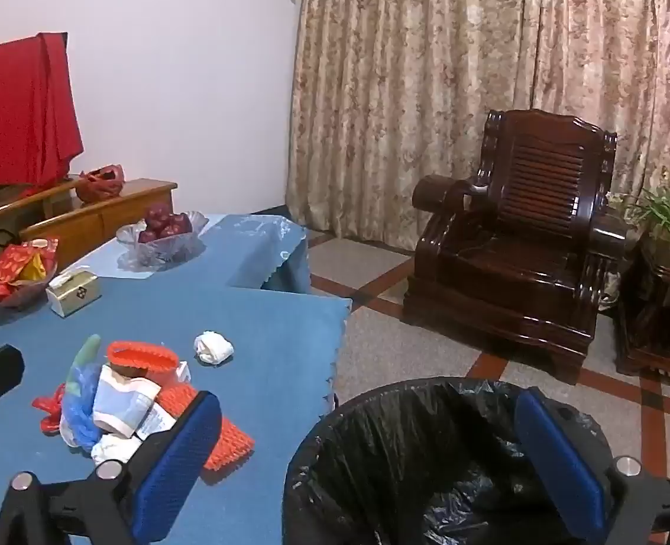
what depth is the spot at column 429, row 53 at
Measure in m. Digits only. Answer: 1.92
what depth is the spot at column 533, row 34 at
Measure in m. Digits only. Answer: 1.42
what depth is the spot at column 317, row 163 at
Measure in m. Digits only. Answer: 2.64
